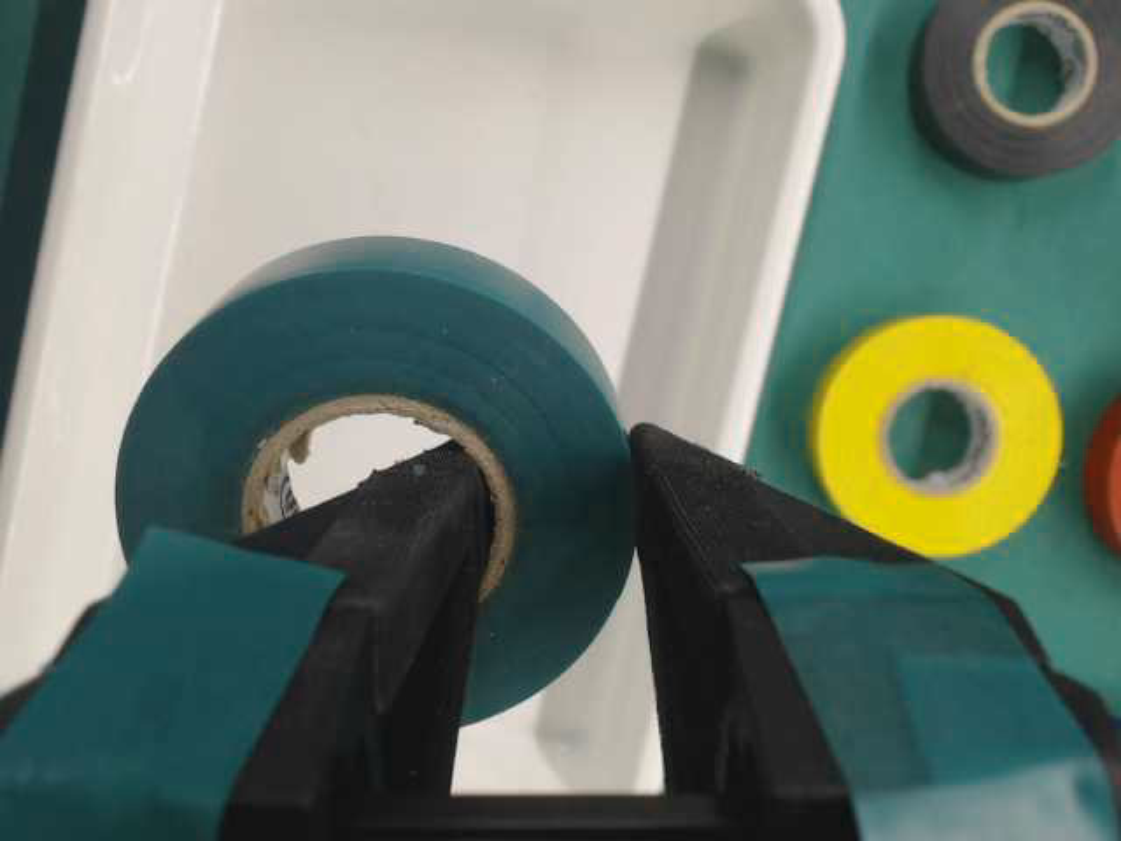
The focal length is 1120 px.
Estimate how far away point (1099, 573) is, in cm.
36.9
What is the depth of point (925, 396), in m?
0.363
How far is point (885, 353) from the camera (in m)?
0.347
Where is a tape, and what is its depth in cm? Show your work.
Position in the image: (951, 512)
Edges: (826, 375), (1048, 486)
Size in pixels = √((1048 − 826)² + (486 − 375)²) = 248 px
Real size ≈ 7.7 cm
Depth = focal length × real size ÷ size in pixels = 1120 × 7.7 ÷ 248 = 34.8 cm
